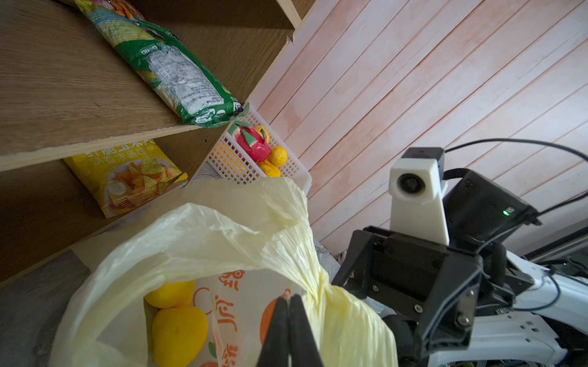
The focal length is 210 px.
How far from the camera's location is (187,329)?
204 millimetres

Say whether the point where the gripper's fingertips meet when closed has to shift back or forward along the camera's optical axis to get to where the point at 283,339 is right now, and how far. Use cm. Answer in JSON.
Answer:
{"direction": "back", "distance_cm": 2.7}

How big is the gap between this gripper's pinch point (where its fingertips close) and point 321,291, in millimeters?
37

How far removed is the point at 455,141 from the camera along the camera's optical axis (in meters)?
0.544

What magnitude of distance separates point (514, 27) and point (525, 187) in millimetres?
361

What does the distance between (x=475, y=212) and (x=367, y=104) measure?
42.9 cm

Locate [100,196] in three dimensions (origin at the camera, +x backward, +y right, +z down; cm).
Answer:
(-24.9, -22.9, 0.7)

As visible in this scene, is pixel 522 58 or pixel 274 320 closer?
pixel 274 320

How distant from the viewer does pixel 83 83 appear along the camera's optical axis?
159 mm

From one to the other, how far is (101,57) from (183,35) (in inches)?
5.63

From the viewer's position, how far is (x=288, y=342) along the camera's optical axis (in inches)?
2.69

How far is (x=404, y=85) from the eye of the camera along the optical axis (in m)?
0.533

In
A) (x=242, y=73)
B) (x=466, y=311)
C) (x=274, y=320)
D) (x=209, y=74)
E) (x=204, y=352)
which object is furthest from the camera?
(x=242, y=73)

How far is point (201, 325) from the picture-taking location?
208 mm

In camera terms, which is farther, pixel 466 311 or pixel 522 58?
pixel 522 58

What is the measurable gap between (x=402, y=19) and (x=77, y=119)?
643 mm

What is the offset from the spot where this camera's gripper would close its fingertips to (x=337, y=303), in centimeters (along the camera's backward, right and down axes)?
(-3.1, 3.1, 1.5)

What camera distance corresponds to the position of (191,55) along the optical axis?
25.7 cm

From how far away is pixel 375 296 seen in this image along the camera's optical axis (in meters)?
0.210

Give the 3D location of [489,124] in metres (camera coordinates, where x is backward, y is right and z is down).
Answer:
(-0.514, 0.508, -0.154)

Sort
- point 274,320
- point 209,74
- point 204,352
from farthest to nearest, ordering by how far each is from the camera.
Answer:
point 209,74 > point 204,352 > point 274,320

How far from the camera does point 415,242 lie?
0.190 metres

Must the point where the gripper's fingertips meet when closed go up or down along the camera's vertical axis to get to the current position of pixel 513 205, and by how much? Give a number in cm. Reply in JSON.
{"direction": "up", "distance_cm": 3.6}

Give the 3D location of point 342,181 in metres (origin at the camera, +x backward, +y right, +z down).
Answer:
(-0.652, 0.173, -0.023)

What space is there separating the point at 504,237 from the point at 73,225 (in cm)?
47.8

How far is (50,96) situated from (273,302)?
21.8cm

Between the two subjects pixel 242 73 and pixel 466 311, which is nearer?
pixel 466 311
